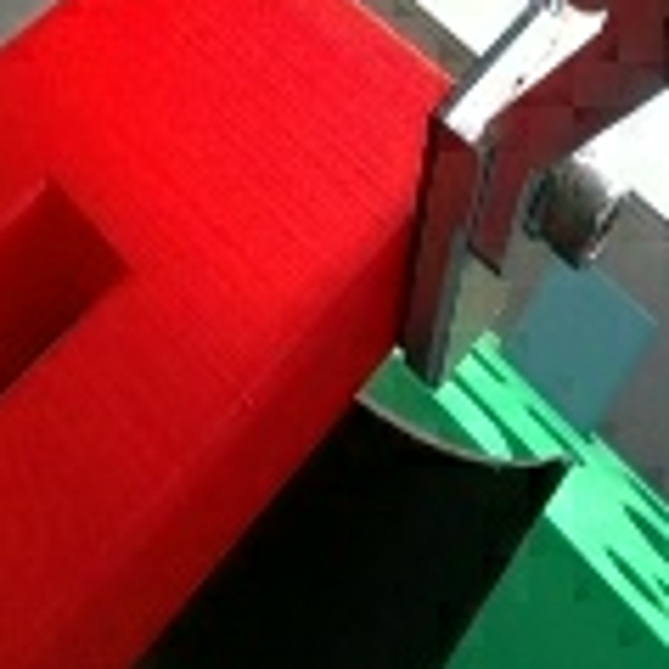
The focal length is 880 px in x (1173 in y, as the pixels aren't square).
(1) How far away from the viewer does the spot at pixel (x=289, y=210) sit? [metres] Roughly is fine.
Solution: 0.12 m
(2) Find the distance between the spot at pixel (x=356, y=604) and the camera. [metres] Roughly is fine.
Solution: 0.15 m
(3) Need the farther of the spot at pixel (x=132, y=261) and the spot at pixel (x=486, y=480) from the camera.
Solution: The spot at pixel (x=486, y=480)
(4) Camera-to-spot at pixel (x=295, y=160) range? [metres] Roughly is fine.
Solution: 0.13 m
